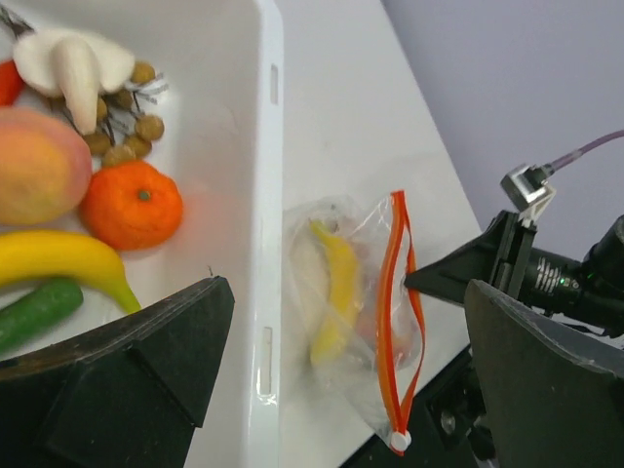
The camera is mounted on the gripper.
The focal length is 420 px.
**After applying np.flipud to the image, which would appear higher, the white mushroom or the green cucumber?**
The green cucumber

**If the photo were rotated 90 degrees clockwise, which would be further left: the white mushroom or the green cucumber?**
The green cucumber

